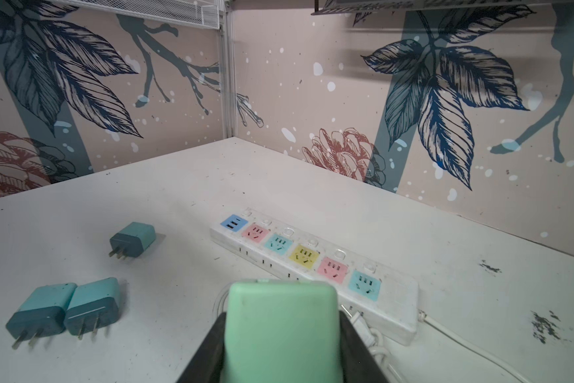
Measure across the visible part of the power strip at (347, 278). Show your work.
Real size ≈ 28.4 cm
Edges: (231, 215), (417, 316)
Size in the image = √((417 − 231)² + (316 − 215)²) = 212 px
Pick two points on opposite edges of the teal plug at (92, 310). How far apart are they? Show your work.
Real size ≈ 5.2 cm
Edges: (85, 284), (98, 328)
Size in the image = √((98 − 85)² + (328 − 284)²) = 46 px
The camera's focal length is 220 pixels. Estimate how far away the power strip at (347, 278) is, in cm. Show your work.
Distance = focal length × real size ÷ size in the image = 220 × 28.4 ÷ 212 = 29.5 cm
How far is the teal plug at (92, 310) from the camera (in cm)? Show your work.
Distance = focal length × real size ÷ size in the image = 220 × 5.2 ÷ 46 = 24.9 cm
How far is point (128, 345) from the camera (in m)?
0.231
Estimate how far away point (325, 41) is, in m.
0.590
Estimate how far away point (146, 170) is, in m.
0.571
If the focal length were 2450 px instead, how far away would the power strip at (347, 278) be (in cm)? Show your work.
Distance = focal length × real size ÷ size in the image = 2450 × 28.4 ÷ 212 = 328.2 cm
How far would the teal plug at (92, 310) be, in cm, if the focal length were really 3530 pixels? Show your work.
Distance = focal length × real size ÷ size in the image = 3530 × 5.2 ÷ 46 = 399.0 cm
